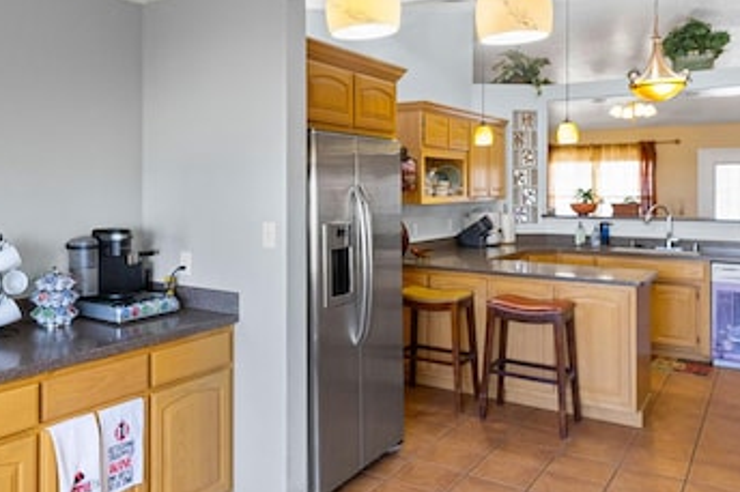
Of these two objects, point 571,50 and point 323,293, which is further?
point 571,50

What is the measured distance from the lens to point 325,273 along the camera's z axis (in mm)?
3026

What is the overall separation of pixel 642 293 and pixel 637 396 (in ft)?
2.08

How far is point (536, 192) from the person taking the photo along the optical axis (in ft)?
22.8

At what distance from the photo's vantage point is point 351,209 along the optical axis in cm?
319

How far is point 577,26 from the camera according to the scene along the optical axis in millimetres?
5290

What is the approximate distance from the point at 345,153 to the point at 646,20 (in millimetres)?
3218

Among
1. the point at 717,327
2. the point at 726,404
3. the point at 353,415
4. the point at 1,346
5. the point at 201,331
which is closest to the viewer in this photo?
the point at 1,346

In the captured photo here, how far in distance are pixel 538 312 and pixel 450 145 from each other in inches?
76.9

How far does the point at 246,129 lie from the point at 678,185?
30.1ft

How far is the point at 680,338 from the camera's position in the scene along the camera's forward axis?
6.01 meters

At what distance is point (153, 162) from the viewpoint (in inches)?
123

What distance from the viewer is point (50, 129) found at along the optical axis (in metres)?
2.74

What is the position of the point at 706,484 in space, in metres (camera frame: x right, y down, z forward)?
(1.60, 1.13, 3.65)

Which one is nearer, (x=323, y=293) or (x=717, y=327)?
(x=323, y=293)

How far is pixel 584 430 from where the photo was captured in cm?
432

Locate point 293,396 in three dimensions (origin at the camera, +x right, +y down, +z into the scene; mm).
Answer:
(-341, 631, 2906)

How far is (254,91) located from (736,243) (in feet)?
16.4

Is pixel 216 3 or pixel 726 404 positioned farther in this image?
pixel 726 404

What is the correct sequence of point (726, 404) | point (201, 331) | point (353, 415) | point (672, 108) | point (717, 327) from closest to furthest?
point (201, 331) < point (353, 415) < point (726, 404) < point (717, 327) < point (672, 108)

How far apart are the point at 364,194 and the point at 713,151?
8602 millimetres

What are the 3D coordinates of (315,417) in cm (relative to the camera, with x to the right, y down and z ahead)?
(-26, 76, 307)

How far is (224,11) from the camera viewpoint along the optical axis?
2832 millimetres
